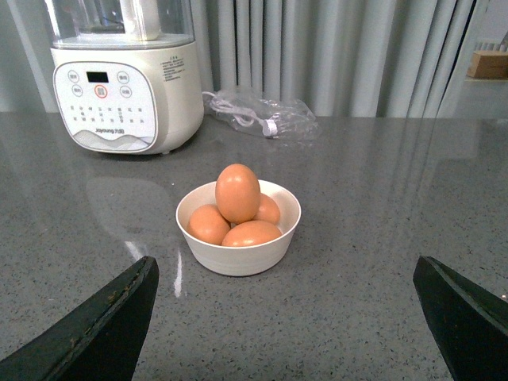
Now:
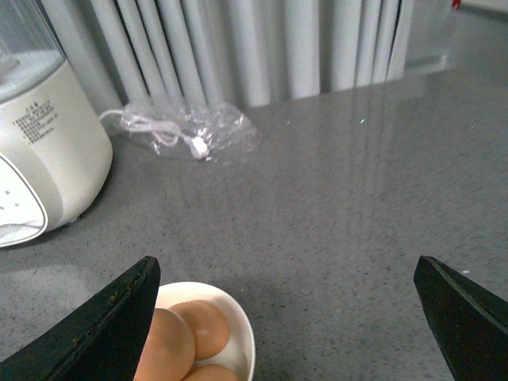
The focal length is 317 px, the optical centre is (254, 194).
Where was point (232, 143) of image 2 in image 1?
[297, 130]
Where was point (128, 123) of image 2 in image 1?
[216, 104]
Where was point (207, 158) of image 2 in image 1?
[274, 136]
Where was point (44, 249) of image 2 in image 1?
[143, 164]
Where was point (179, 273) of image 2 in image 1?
hidden
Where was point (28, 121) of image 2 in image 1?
[169, 66]
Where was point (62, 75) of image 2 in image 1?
[191, 47]
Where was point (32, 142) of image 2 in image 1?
[166, 80]
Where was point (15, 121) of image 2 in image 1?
[162, 63]
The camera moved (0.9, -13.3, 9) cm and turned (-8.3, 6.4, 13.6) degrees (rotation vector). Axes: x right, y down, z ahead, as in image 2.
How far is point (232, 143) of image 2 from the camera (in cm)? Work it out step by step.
Same point in image 1: (297, 130)
Lens distortion: small
With the camera's turn undone = (297, 130) rotated by (8.3, -6.4, -13.6) degrees = (240, 77)
Disparity in y = 77 - 143 = -66 px
Pixels from centre = 77 - 194 = -117 px
Depth = (focal length * move down - pixels from centre * move ahead) / disparity = (317 * (-13.3) - (-117) * 9) / (-66) = (-4216.1 - (-1053)) / (-66) = -3163.1 / (-66) = 47.9 cm
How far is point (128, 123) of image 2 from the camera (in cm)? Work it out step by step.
Same point in image 1: (216, 104)
Lens distortion: small
With the camera's turn undone = (216, 104) rotated by (8.3, -6.4, -13.6) degrees = (149, 66)
Disparity in y = 66 - 123 = -57 px
Pixels from centre = 66 - 194 = -128 px
Depth = (focal length * move down - pixels from centre * move ahead) / disparity = (317 * (-13.3) - (-128) * 9) / (-57) = (-4216.1 - (-1152)) / (-57) = -3064.1 / (-57) = 53.8 cm
